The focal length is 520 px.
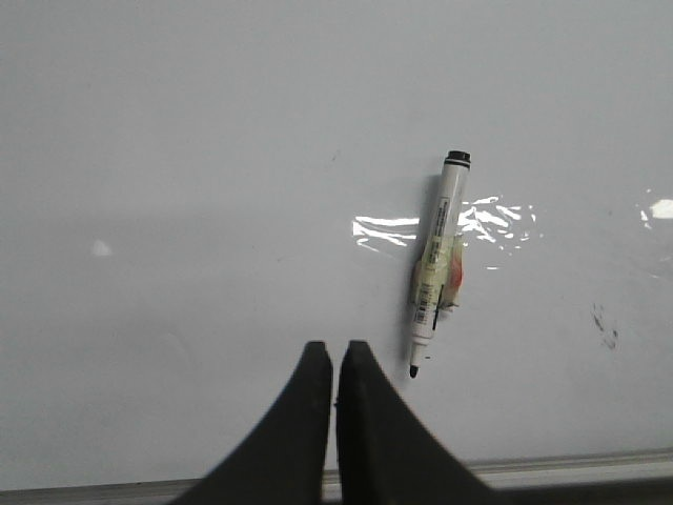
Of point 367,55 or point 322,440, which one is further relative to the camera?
point 367,55

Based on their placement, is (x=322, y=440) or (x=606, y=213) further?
(x=606, y=213)

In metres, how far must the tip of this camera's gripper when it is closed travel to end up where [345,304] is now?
0.210

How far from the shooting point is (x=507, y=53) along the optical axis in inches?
13.16

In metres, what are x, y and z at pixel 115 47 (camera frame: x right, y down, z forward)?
(-0.137, -0.114, 0.324)

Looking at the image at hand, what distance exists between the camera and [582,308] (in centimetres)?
33.2

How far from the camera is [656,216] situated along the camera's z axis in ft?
1.094

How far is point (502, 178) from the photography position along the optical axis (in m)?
0.331

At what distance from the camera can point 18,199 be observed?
0.317 m

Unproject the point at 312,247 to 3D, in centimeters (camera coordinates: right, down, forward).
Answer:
(-1.5, 1.0, 32.5)

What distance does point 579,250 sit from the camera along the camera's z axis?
33.2 centimetres

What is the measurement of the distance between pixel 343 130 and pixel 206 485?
0.925 feet

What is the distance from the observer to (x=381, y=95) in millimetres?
330

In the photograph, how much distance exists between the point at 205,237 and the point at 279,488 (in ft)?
0.890

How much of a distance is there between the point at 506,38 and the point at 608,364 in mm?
218

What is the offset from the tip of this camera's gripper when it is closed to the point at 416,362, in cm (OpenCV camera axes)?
(4.8, 4.5, 19.3)

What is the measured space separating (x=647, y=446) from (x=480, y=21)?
0.962ft

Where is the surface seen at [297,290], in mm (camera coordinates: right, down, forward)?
(-25, 37, 324)

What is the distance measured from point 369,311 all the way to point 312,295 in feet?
0.123

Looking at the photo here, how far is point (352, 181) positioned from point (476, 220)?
83 millimetres

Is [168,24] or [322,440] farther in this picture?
[168,24]

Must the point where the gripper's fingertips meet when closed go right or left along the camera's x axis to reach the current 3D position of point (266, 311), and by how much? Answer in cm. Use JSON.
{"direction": "left", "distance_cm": 4.4}

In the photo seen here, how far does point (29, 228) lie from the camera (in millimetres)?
317

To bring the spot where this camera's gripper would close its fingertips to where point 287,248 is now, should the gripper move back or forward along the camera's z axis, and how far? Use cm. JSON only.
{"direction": "forward", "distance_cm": 20.8}

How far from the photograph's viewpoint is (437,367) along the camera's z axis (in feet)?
1.079
